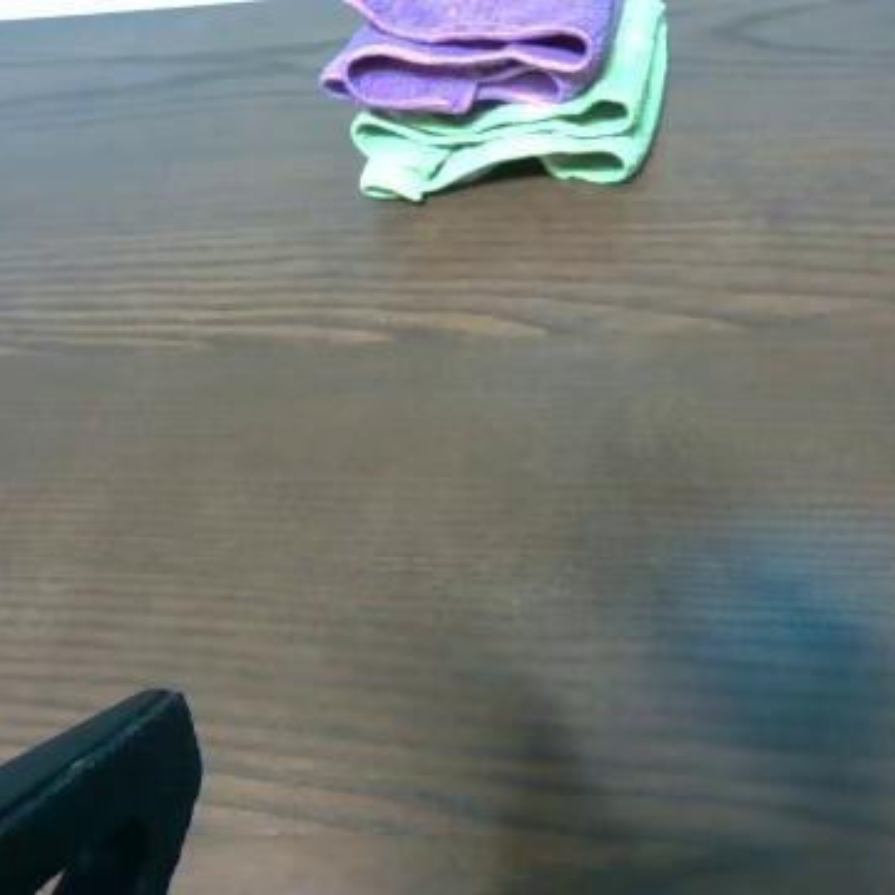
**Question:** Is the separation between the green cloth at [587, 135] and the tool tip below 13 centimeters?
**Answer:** No.

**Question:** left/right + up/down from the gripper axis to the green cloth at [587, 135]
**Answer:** Right: 1.4 centimeters / up: 3.9 centimeters.

